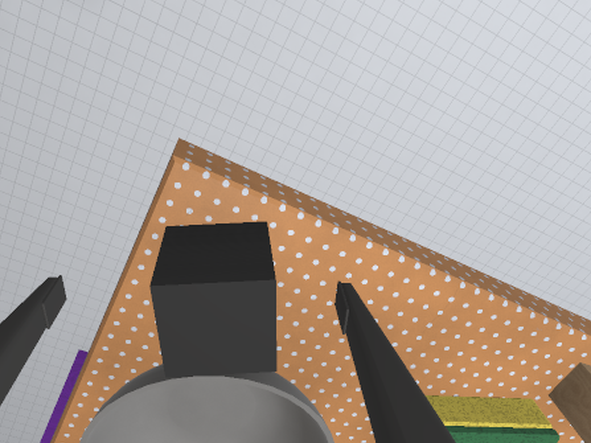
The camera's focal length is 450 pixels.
distance from camera to point column 436, row 240? (in m)
0.986 m or so.
Depth of the block at column 216, row 299 from the viewer? (in m)
Depth: 0.177 m.
What's the distance to the sponge at column 499, row 438 from the camera position? (in m)
The depth is 0.270 m.
Next, the distance between the sponge at column 499, row 438 and the block at column 216, row 299. (in m)
Around 0.198 m, point to point.
Tell me which of point column 27, row 396 and point column 348, row 263 is more distant from the lens.
Point column 27, row 396 is the farther one.
Estimate depth: point column 509, row 372. (in m)
The depth is 0.288 m.
Between point column 243, row 410 and point column 558, row 197, which is further from where the shot was taken?
Point column 558, row 197 is more distant.
